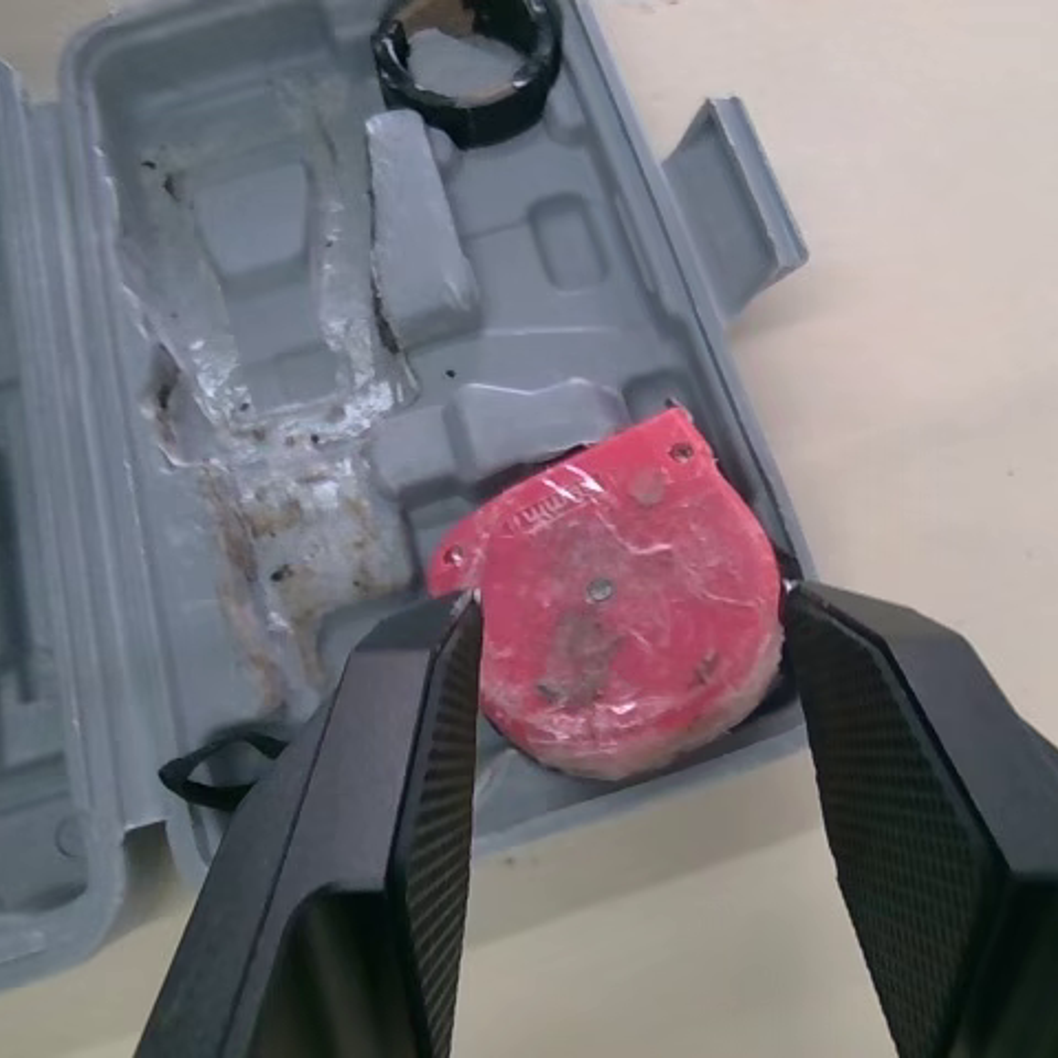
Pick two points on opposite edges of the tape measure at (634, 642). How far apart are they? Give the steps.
Real span ≈ 5.7 cm
Edges: (543, 470), (692, 751)
Span in pixels = √((692 − 543)² + (751 − 470)²) = 318 px
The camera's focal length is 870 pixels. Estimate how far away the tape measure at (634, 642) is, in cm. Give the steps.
Distance from the camera = focal length × real span / span in pixels = 870 × 5.7 / 318 = 15.6 cm
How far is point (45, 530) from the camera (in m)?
0.17
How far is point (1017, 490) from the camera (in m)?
0.19
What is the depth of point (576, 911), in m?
0.17
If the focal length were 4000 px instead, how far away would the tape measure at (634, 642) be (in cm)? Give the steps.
Distance from the camera = focal length × real span / span in pixels = 4000 × 5.7 / 318 = 71.7 cm
